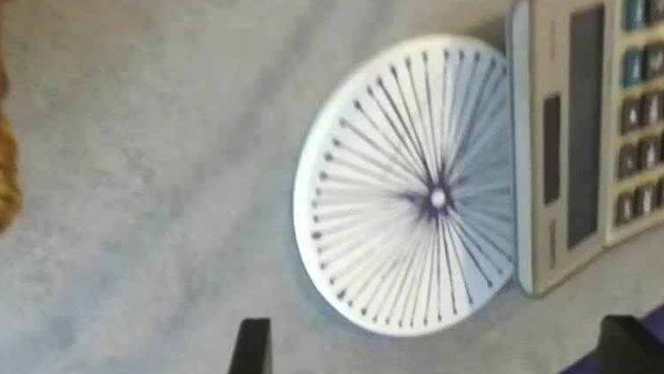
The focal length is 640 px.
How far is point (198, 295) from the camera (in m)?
0.20
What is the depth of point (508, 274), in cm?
24.9
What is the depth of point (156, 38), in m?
0.17
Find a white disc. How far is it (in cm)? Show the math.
Position in the image: (404, 207)
Edges: (398, 45), (408, 335)
Size in the image = √((408 − 398)² + (335 − 45)²) = 290 px
Real size ≈ 10.2 cm
Distance = focal length × real size / size in the image = 640 × 10.2 / 290 = 22.5 cm
